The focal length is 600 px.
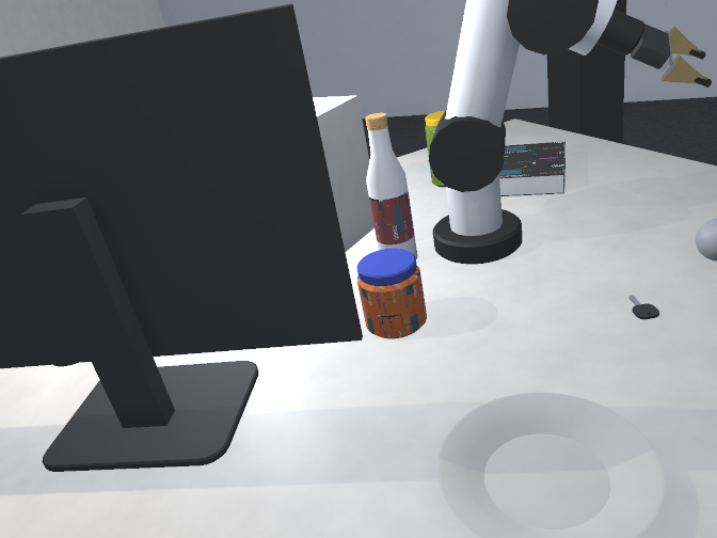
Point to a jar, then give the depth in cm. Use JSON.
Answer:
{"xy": [392, 293], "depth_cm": 73.6}

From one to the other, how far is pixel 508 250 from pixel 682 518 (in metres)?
0.48

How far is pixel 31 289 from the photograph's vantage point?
64.9 cm

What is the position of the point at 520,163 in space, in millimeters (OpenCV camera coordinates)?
(305, -199, 1140)

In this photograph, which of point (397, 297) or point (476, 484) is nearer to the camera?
point (476, 484)

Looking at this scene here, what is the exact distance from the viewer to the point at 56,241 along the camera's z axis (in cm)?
58.3

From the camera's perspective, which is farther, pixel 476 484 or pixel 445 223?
pixel 445 223

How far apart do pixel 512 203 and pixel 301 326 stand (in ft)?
1.92

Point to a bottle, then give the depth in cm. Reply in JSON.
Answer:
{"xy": [387, 190], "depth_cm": 88.2}

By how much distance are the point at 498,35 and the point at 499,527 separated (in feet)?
1.91

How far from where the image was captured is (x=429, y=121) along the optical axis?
1144 millimetres

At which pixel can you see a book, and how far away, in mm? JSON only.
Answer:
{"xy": [534, 169], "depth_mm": 1104}

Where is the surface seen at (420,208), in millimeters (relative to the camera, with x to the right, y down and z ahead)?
(117, -113, 1127)

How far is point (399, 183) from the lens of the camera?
88.4 cm

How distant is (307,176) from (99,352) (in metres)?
0.30

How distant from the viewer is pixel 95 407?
0.74 meters

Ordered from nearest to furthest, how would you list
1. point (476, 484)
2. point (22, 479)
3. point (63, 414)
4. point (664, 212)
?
1. point (476, 484)
2. point (22, 479)
3. point (63, 414)
4. point (664, 212)

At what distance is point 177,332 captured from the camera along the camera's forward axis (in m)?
0.65

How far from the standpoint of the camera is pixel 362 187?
103.9 centimetres

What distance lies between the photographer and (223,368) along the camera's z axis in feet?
2.52
